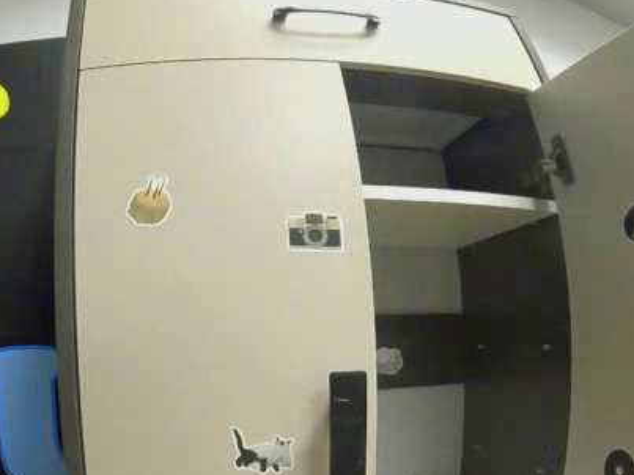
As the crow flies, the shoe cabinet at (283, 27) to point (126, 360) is 0.419 meters.
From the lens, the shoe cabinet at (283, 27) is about 0.508 meters away.
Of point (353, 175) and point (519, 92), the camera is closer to point (353, 175).
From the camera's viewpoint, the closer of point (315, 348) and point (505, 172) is point (315, 348).
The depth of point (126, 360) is 0.375 meters.
